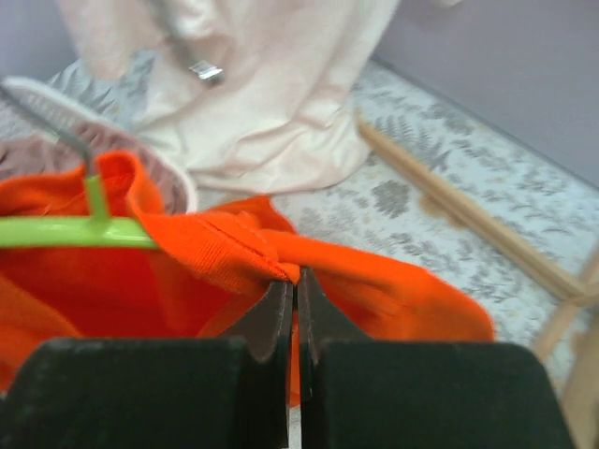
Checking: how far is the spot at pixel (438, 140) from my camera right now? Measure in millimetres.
Approximately 583 mm.
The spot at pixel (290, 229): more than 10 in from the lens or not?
yep
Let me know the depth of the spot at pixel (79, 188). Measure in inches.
About 5.9 in from the camera.
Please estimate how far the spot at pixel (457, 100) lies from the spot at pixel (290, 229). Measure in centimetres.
Looks like 38.3 cm.
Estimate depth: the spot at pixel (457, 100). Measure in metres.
Roughly 0.628 m from the viewpoint.
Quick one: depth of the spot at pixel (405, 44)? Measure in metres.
0.614 m, roughly.
